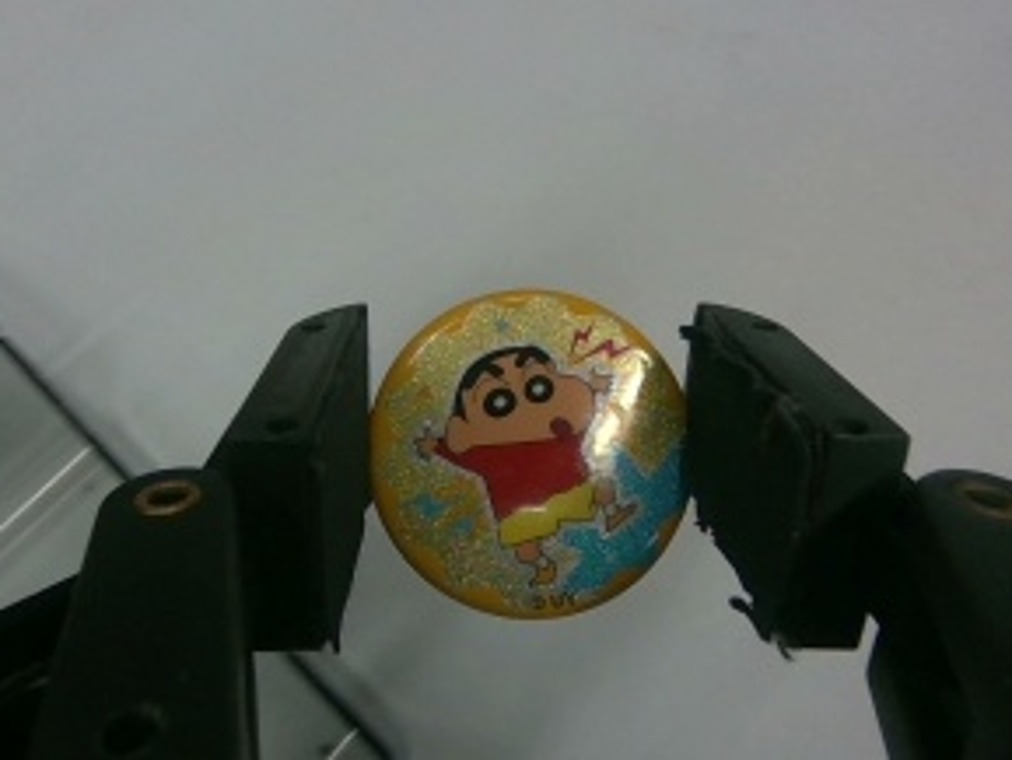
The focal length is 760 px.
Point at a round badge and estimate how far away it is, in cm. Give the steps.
Pixel: (527, 418)
Opposite edges: (528, 292), (528, 618)
Size in pixels = 618 - 292 = 326 px
True size ≈ 3.9 cm
Distance = focal length * true size / size in pixels = 760 * 3.9 / 326 = 9.1 cm
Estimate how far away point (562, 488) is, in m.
0.087
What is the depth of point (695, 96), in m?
0.239
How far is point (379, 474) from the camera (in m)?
0.092
